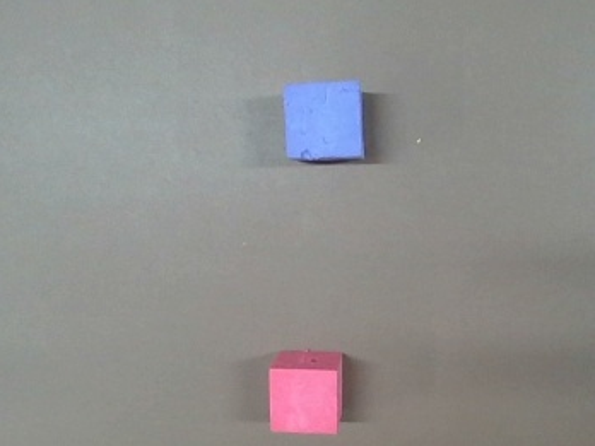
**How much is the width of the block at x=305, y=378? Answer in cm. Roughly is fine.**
6 centimetres

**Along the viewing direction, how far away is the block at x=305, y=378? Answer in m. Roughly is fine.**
0.58 metres

